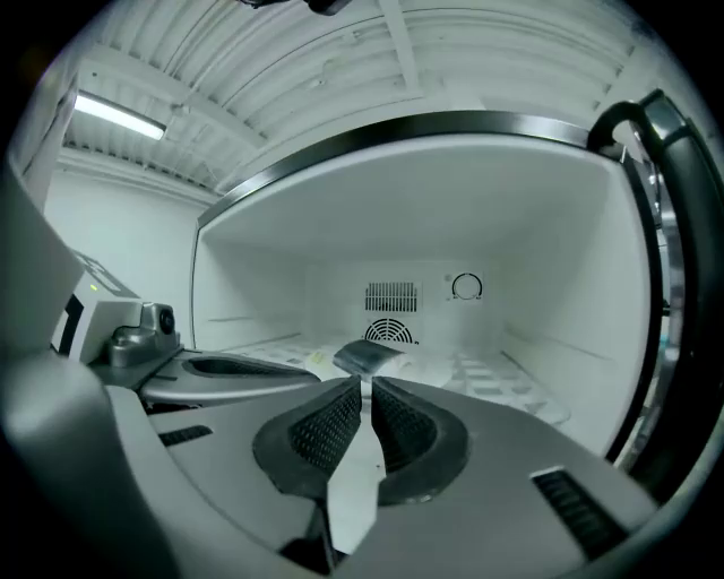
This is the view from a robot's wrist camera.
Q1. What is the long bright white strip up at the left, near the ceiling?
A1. It is a ceiling light that is switched on.

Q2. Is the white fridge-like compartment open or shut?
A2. Open

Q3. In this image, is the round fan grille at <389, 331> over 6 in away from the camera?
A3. yes

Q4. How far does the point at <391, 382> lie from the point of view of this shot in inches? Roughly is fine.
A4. 4 in

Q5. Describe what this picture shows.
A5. A wide-angle view past grey robot gripper fingers into a white, fridge-like compartment with vents on its back wall and a dark and white item lying inside, in a room with a white ribbed ceiling.

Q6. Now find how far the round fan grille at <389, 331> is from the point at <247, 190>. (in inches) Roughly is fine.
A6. 11 in

